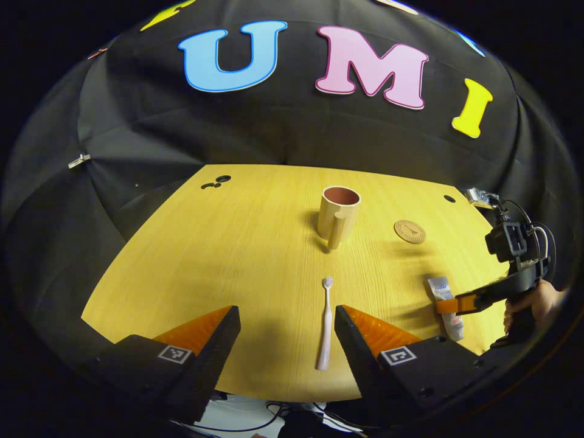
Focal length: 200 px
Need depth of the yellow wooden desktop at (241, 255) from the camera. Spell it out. thirty-five centimetres
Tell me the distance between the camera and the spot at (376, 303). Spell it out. twenty-seven centimetres
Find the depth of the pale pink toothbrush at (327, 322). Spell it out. twenty-four centimetres
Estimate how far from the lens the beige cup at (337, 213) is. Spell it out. thirty-two centimetres
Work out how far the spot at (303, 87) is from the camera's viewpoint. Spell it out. forty-five centimetres
